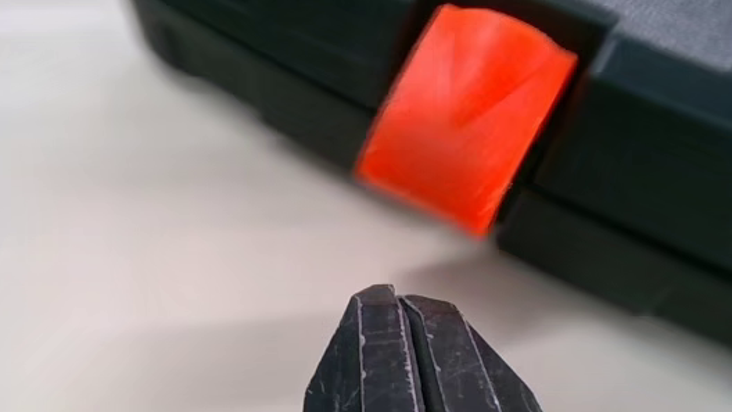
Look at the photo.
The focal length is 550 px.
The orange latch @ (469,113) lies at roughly 9.5cm from the camera.
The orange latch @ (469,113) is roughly 2.6cm across.
